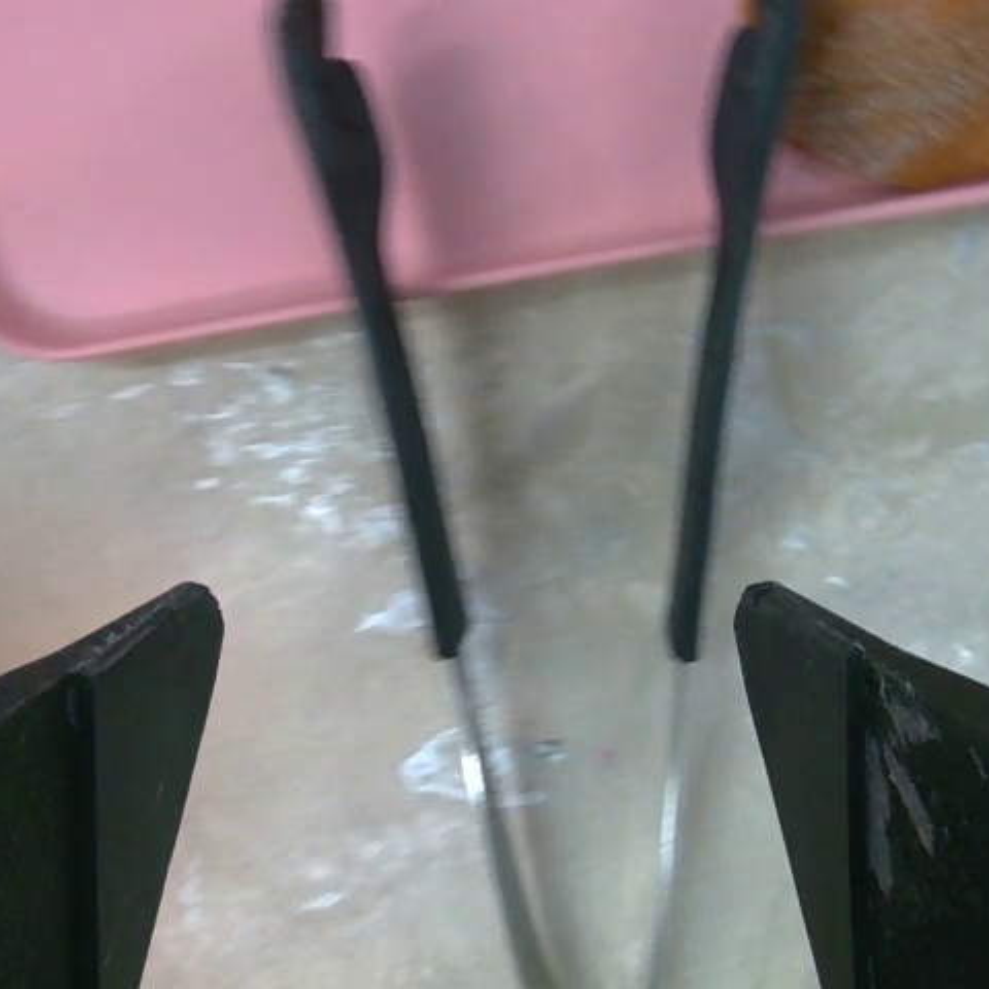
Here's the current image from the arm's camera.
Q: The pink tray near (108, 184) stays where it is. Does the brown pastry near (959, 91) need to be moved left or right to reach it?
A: Left
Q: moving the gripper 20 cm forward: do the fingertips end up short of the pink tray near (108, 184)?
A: Nope
